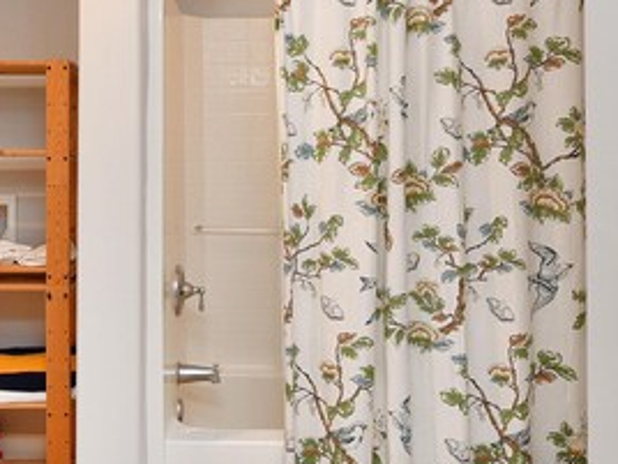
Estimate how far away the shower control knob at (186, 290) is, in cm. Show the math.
Edge pixels: (179, 264), (179, 316)
True size ≈ 16.6 cm
Size in pixels = 316 - 264 = 52 px
Focal length ≈ 670 px
Depth = focal length * true size / size in pixels = 670 * 16.6 / 52 = 213.9 cm
